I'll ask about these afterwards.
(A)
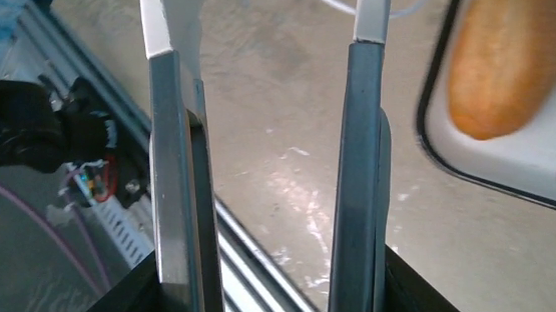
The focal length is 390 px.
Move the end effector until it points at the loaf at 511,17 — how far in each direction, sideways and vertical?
right: 14.7 cm; up: 2.1 cm

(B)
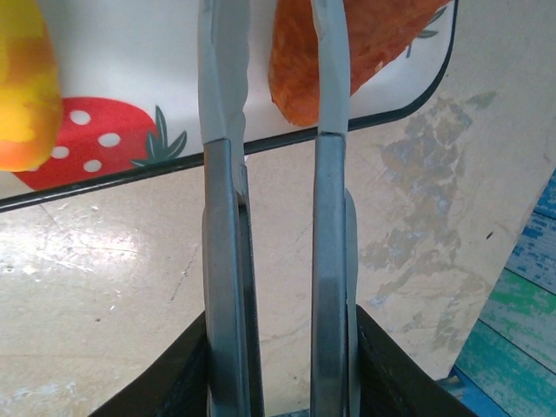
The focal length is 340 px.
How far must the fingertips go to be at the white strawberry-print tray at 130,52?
approx. 13.8 cm

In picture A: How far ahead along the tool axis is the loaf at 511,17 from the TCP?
approx. 17.5 cm

